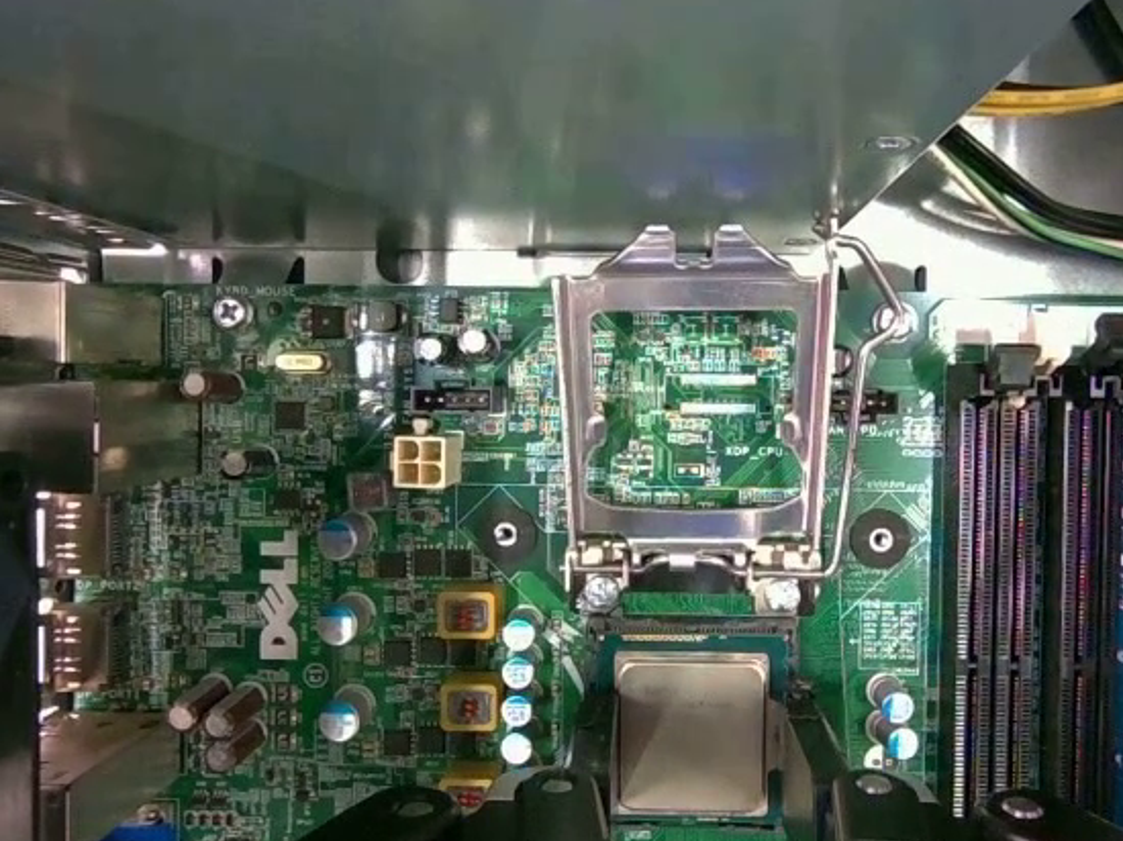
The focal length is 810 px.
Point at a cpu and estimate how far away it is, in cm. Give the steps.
Position in the image: (691, 729)
Edges: (691, 656), (691, 813)
Size in the image = 813 - 656 = 157 px
Physical size ≈ 3.0 cm
Distance = focal length * physical size / size in the image = 810 * 3.0 / 157 = 15.5 cm
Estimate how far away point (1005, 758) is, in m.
0.159
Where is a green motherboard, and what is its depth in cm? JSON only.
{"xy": [309, 521], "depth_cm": 16.3}
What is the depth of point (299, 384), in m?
0.163
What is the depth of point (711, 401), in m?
0.162
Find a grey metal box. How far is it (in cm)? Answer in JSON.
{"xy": [509, 74], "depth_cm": 7.5}
